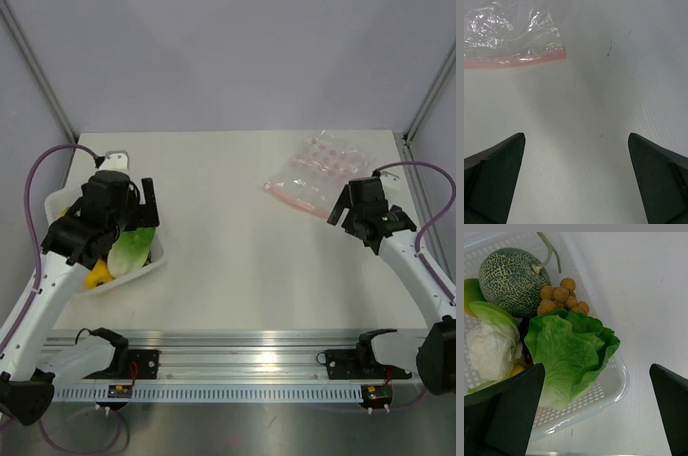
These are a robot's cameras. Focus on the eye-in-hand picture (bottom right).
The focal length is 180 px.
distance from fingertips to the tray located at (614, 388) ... 161 millimetres
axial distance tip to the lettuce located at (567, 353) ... 60 millimetres
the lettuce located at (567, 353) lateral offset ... left 41 millimetres
